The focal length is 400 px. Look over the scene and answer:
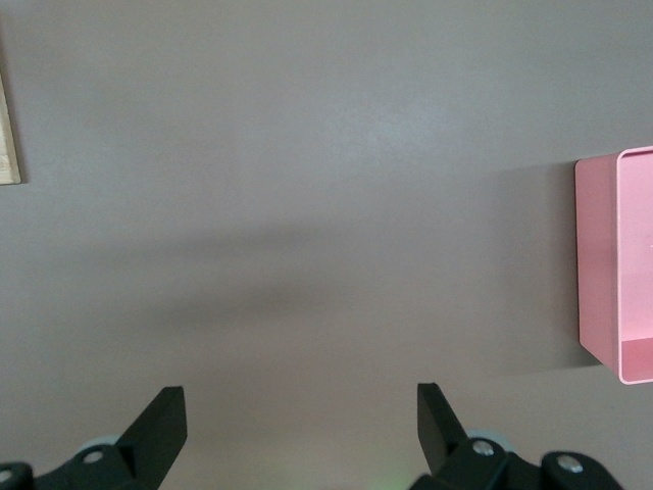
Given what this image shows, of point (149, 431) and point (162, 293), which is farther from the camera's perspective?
point (162, 293)

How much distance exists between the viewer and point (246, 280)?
0.608 metres

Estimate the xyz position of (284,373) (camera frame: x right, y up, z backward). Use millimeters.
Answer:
(-72, -203, -635)

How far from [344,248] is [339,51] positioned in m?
0.281

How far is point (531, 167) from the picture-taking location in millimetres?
582

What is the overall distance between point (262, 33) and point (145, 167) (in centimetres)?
25.6

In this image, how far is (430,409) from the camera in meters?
0.128

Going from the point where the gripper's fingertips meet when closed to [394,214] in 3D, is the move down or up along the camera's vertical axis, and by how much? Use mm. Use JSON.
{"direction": "up", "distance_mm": 107}

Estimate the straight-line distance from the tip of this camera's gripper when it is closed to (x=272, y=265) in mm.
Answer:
448

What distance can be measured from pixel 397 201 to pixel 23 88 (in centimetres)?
55.9

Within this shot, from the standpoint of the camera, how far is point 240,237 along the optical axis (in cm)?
59.6

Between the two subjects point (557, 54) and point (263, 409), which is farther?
point (263, 409)

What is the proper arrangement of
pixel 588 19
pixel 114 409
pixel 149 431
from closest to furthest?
1. pixel 149 431
2. pixel 588 19
3. pixel 114 409

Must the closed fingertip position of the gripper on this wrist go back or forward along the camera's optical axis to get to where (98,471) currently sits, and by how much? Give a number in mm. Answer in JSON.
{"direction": "back", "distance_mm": 66}

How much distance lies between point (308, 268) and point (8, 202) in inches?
18.03

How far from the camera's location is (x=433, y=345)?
0.629 metres

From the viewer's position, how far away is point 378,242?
600 mm

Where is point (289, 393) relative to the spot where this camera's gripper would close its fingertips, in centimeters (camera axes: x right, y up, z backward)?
(-5.4, -17.9, -47.8)

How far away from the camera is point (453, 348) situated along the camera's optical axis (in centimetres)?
63.0

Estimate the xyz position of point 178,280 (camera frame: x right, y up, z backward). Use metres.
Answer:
(-0.233, -0.052, -0.607)

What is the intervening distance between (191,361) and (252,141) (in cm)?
35.9

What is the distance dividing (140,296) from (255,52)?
0.403 metres

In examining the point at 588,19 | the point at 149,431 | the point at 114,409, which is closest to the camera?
the point at 149,431

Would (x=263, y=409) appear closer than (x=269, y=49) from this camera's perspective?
No

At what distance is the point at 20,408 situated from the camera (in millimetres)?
641

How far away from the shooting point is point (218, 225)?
593 mm

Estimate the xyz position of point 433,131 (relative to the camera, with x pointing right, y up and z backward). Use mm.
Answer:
(151, 168, -572)
